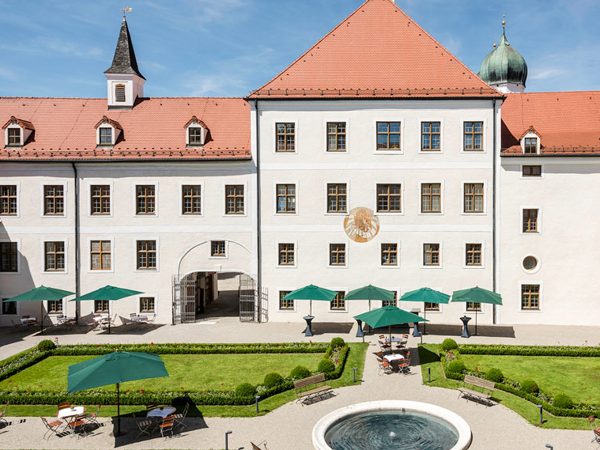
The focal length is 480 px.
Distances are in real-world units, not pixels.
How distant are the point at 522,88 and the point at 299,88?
25.0 metres

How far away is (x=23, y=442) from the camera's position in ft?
59.3

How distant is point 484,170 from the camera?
29737 millimetres

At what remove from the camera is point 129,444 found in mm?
17555

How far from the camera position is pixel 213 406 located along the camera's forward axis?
2008 cm

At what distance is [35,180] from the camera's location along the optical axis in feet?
114

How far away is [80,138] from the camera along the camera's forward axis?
1401 inches

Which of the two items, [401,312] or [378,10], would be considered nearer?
[401,312]

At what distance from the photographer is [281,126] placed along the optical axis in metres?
32.0

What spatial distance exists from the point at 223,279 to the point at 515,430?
156 ft

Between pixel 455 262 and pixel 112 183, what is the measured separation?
2348 cm

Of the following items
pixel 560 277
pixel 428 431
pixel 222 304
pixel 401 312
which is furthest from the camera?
pixel 222 304

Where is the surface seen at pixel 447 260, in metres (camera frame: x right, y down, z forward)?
(9.64, 2.32, 30.07)

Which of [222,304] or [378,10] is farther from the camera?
[222,304]

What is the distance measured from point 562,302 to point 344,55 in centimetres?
2180

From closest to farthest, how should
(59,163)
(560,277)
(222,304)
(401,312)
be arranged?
(401,312)
(560,277)
(59,163)
(222,304)

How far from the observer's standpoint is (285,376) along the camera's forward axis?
22685 millimetres

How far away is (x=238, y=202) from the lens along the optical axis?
108 feet

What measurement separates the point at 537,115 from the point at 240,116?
21336mm

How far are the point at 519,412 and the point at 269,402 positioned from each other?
32.8 ft

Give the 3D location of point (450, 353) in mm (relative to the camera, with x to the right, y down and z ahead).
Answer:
(7692, 6547, 23641)

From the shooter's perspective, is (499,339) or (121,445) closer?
(121,445)

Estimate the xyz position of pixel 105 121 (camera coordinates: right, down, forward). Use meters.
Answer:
(-13.13, -7.13, 34.83)
